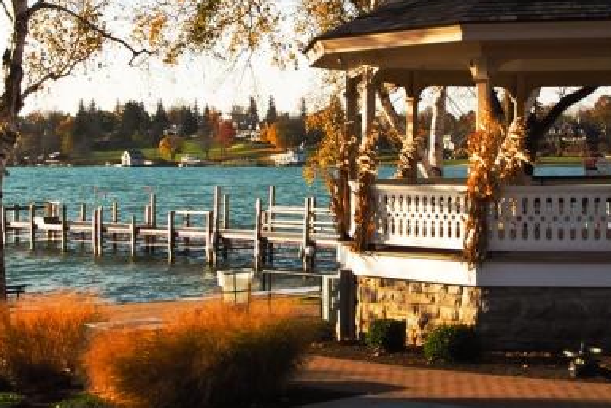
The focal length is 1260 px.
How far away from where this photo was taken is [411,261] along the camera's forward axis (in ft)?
55.6

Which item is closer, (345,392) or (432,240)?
(345,392)

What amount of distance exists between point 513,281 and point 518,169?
146 cm

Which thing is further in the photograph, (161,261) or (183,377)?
(161,261)

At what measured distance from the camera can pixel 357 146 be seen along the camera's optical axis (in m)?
18.3

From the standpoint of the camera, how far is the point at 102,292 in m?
40.4

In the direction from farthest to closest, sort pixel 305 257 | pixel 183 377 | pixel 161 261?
pixel 161 261, pixel 305 257, pixel 183 377

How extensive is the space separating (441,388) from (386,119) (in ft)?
39.4

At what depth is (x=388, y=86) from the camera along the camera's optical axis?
950 inches

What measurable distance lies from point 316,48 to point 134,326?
16.1 feet

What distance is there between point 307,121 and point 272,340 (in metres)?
13.2

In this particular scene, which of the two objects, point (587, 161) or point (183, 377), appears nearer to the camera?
point (183, 377)

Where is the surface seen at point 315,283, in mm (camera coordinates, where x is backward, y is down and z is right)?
(-39844, 2466, 311)

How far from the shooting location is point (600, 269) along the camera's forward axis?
1589 cm

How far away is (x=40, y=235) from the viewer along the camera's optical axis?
65.1 metres

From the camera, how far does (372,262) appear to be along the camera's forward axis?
57.8ft

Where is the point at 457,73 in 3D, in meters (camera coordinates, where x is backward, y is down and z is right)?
(-22.35, -2.32, 2.72)

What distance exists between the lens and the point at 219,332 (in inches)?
533

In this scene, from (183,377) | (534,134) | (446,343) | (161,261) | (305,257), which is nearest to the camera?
(183,377)

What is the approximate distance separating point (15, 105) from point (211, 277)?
2637 cm

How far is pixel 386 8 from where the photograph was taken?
58.3ft

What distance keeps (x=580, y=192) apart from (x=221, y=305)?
16.0 ft

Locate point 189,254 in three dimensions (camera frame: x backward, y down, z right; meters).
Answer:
(-56.40, 2.22, -5.11)
